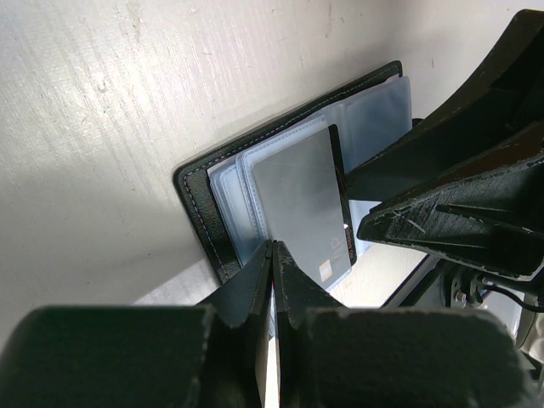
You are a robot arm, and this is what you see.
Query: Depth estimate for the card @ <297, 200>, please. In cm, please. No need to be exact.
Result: 16 cm
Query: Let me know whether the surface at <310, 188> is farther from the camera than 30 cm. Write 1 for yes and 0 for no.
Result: 0
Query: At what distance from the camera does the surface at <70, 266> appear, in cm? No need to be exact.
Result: 11 cm
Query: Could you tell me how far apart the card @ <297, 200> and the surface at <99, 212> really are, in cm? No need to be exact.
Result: 9 cm
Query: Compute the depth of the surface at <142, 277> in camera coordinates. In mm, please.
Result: 125 mm
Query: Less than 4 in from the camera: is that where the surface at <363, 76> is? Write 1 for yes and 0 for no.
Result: 0
